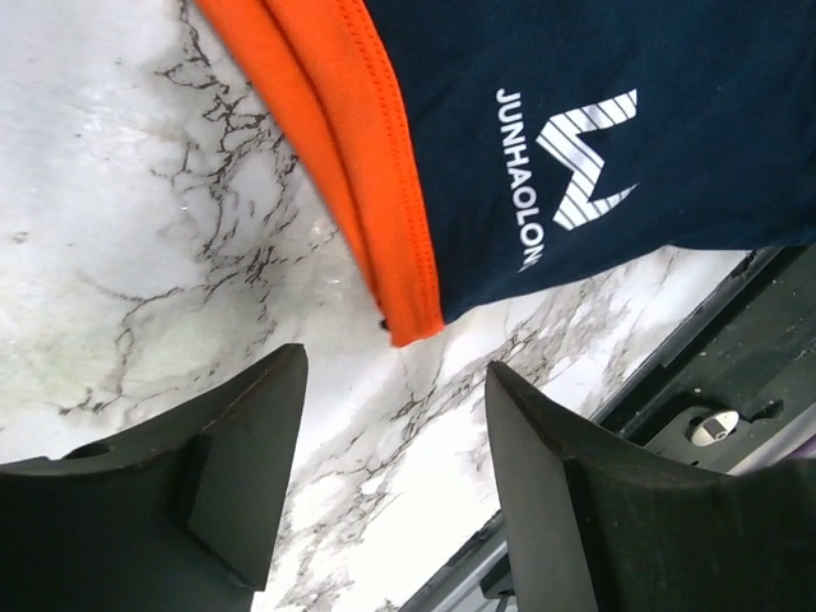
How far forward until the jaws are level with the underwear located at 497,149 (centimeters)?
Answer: 4.7 centimeters
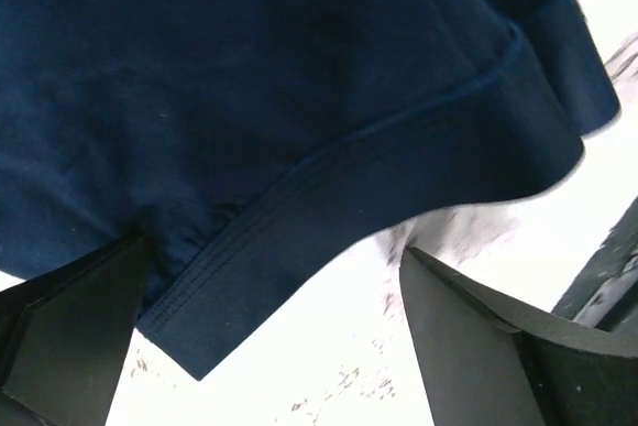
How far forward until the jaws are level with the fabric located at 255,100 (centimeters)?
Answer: 0.8 centimeters
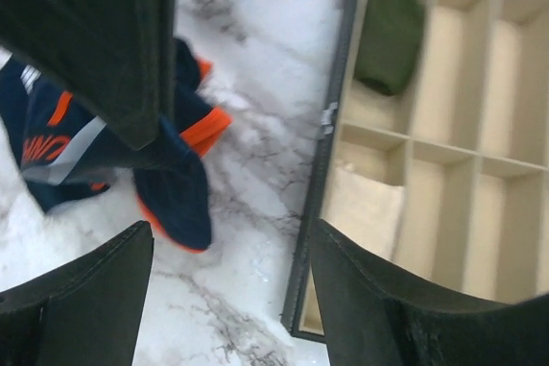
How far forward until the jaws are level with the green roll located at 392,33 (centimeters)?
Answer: 21.6 centimeters
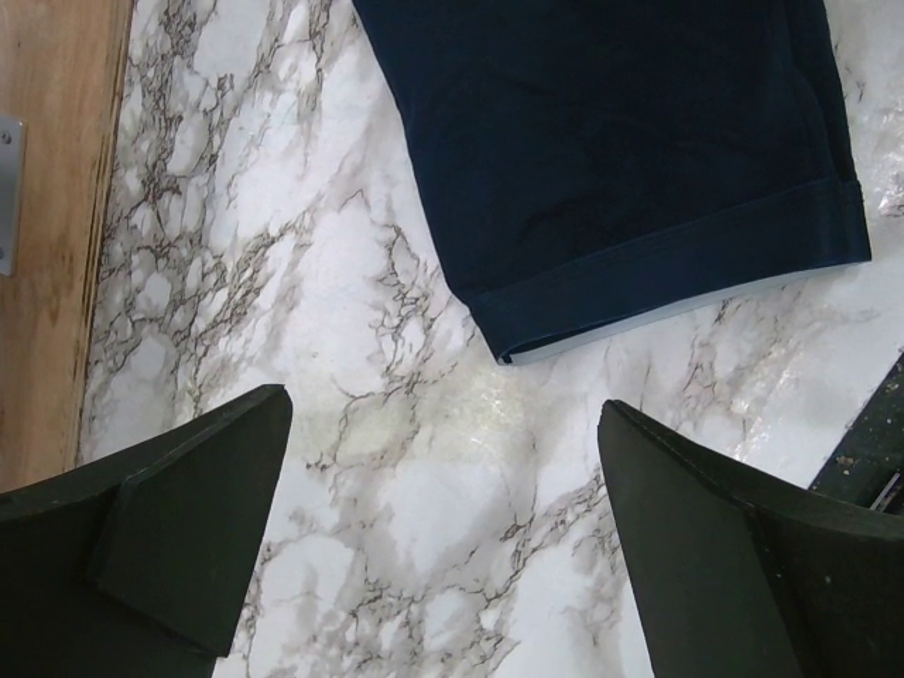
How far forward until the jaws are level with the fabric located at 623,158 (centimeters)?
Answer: 12.8 centimeters
